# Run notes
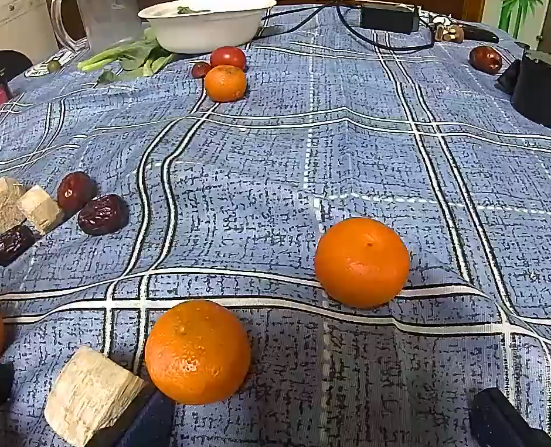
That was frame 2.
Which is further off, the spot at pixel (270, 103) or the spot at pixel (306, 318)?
That's the spot at pixel (270, 103).
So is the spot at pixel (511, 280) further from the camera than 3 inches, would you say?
Yes
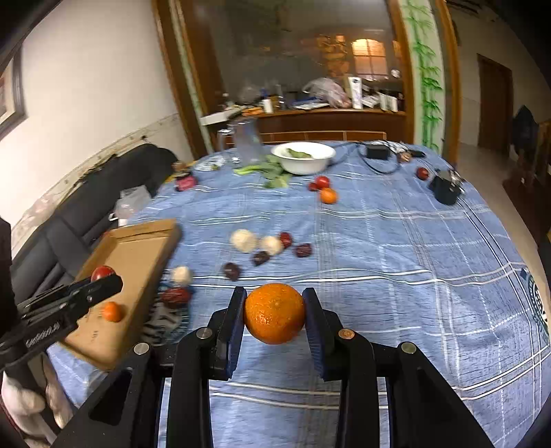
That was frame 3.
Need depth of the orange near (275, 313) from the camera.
About 3.9 inches.
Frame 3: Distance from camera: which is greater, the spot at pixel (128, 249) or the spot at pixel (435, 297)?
The spot at pixel (128, 249) is further away.
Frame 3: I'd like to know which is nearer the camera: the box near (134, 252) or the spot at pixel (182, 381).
That would be the spot at pixel (182, 381).
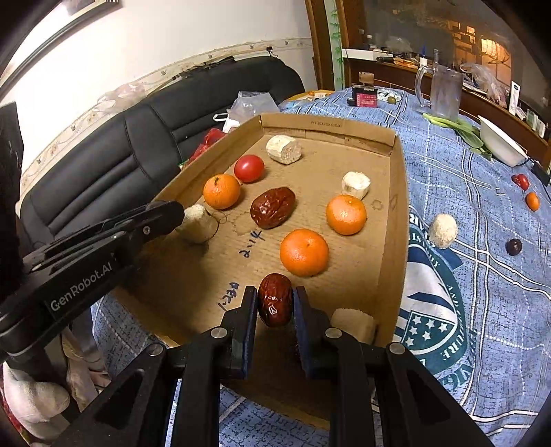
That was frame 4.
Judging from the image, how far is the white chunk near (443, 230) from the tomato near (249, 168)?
Looks like 7.7 inches.
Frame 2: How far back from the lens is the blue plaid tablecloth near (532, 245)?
About 5.6 inches.
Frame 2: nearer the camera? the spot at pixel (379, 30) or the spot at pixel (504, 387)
The spot at pixel (504, 387) is nearer the lens.
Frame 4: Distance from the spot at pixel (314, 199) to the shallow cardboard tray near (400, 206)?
Looks like 3.2 inches.
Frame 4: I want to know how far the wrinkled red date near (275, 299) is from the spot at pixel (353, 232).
That's roughly 3.5 inches.
